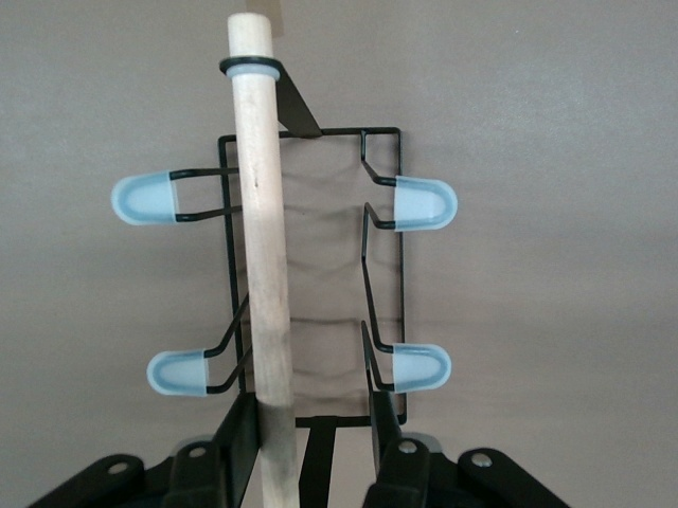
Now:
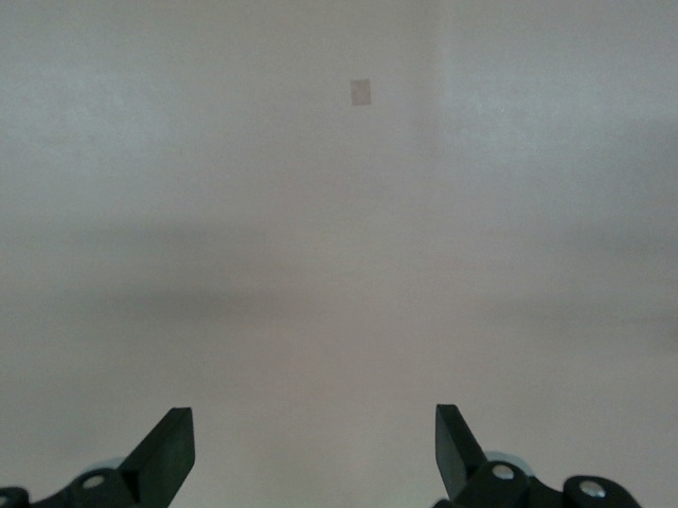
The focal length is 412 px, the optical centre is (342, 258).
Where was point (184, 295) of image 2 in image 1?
[7, 370]
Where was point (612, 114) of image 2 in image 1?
out of view
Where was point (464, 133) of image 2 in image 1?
[451, 77]
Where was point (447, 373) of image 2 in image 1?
hidden
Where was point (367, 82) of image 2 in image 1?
out of view
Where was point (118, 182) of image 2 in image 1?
out of view
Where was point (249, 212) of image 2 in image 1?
[97, 230]
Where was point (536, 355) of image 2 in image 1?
[599, 455]
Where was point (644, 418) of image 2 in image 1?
out of view
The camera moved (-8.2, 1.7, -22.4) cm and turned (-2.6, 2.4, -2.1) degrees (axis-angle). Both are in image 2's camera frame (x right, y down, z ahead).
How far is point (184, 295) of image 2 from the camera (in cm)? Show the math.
Match in image 1: (7, 370)
Lens distortion: small
With the camera's turn undone = (7, 370) rotated by (2.6, -2.4, 2.1) degrees = (-23, 341)
Disparity in x = -23 - 184 = -207 px
Pixels from centre = -23 - 342 = -365 px
Depth = (focal length * move right - pixels from centre * move ahead) / disparity = (412 * (-8.2) - (-365) * (-22.4)) / (-207) = (-3378.4 - 8176) / (-207) = -11554.4 / (-207) = 55.8 cm
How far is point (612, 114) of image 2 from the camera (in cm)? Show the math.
Match in image 1: out of view, so can't triangulate
Depth by eye: about 50.1 cm
